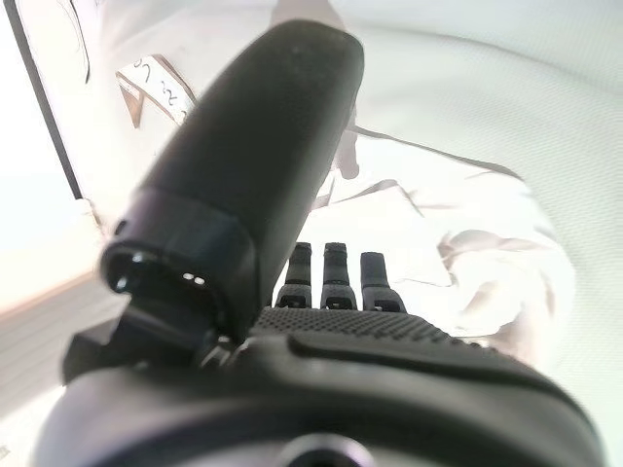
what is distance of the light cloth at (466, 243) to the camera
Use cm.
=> 29cm.
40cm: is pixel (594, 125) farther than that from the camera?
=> No.
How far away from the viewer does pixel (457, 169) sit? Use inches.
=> 12in.
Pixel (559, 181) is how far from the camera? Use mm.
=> 254mm.
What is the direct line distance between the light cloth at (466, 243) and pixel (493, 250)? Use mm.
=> 22mm.
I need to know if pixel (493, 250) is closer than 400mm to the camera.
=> Yes.
